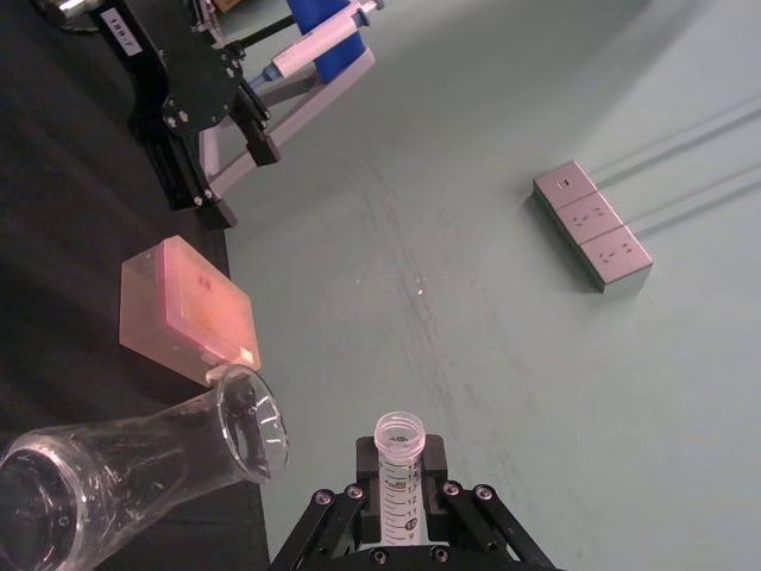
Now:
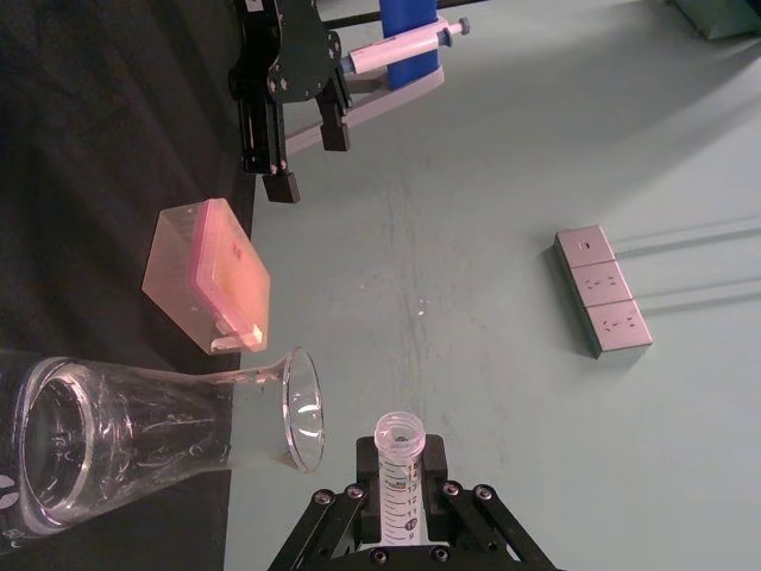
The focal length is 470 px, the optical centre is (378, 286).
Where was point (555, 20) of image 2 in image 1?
out of view
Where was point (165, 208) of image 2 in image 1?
[126, 259]
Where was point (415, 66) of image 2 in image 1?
[341, 53]
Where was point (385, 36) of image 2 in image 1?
[303, 33]
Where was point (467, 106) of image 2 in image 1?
[417, 77]
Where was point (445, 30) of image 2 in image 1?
[359, 10]
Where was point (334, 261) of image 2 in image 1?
[325, 263]
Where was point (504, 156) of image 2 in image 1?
[465, 117]
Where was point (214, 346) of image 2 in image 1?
[209, 378]
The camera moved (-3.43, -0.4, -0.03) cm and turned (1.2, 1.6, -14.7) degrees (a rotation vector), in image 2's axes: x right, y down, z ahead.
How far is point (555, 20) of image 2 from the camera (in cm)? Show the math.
In image 1: out of view, so can't triangulate
Depth ≈ 127.8 cm
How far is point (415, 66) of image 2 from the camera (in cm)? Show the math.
In image 1: (341, 53)
Lens distortion: small
Corrected for the turn = (341, 53) rotated by (-1.2, -1.6, 14.7) degrees = (387, 61)
Parallax in x = 387 - 415 = -28 px
Pixels from centre = 387 - 378 = 9 px
Depth = (focal length · move right - pixels from centre · move ahead) / parallax = (470 · (-3.43) - 9 · (-0.03)) / (-28) = (-1612.1 - (-0.27)) / (-28) = -1611.83 / (-28) = 57.6 cm
